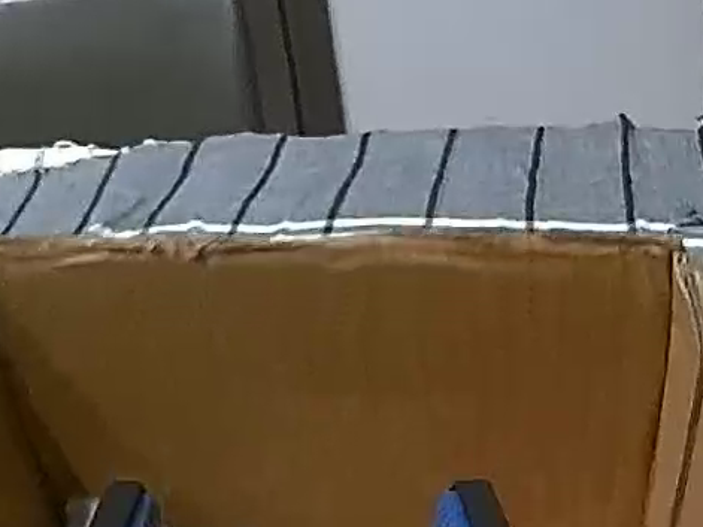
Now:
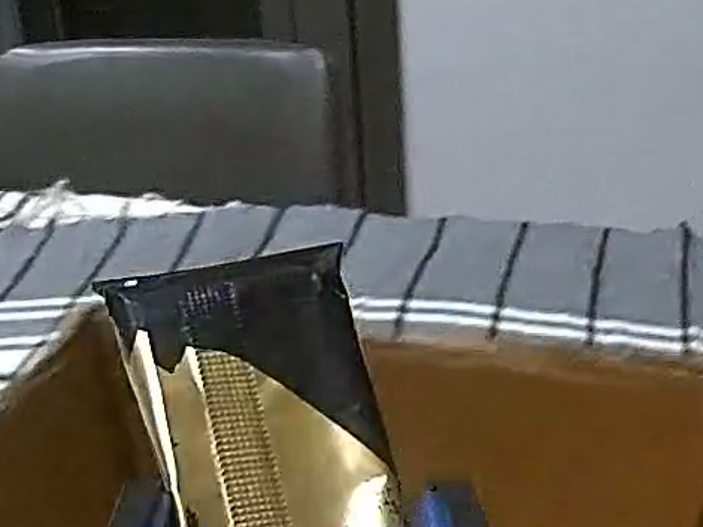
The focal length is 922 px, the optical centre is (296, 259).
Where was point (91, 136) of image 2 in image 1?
[1, 91]
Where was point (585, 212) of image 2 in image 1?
[517, 117]
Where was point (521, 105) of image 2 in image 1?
[453, 24]
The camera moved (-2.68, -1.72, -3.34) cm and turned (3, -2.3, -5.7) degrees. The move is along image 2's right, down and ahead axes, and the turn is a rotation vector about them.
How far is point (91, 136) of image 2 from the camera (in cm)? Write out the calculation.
Match in image 1: (1, 91)
Lens distortion: too large to triangulate
Depth by eye ~ 82.1 cm
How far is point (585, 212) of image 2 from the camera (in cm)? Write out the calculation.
Match in image 1: (517, 117)
Lens distortion: too large to triangulate
Depth by eye ~ 147.8 cm
